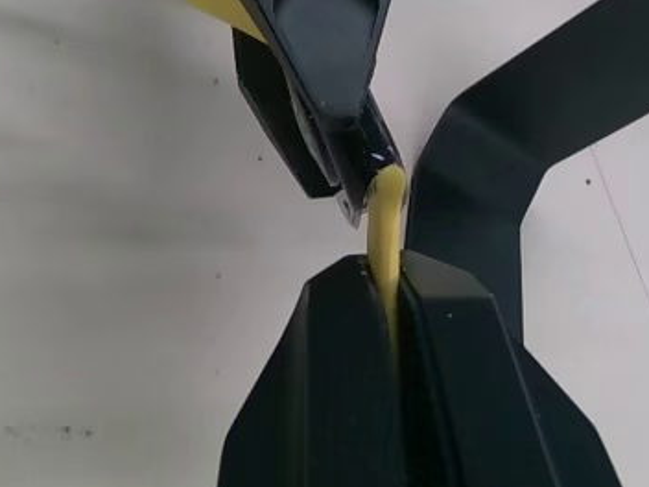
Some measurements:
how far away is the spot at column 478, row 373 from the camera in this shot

69 mm

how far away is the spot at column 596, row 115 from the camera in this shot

249 mm

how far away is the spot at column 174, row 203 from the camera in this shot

191 mm

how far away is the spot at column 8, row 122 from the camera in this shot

172 mm

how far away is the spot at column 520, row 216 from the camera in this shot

273 mm

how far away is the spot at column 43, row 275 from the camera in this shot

163 mm

